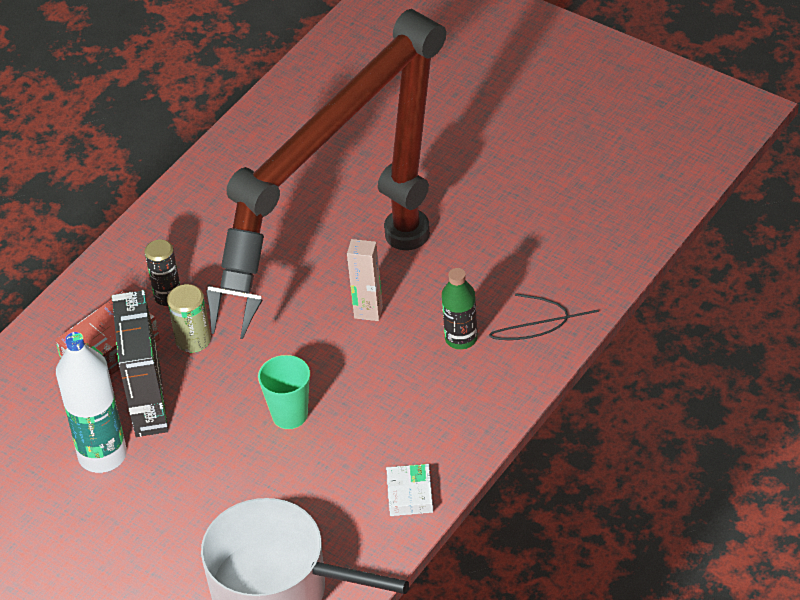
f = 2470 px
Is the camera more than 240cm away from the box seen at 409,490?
yes
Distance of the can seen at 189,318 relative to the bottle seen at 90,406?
approx. 32cm
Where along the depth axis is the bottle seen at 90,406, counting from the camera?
approx. 423cm
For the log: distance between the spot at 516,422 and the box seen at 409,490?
approx. 25cm
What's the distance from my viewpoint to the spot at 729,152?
approx. 480cm
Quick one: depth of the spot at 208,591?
approx. 418cm
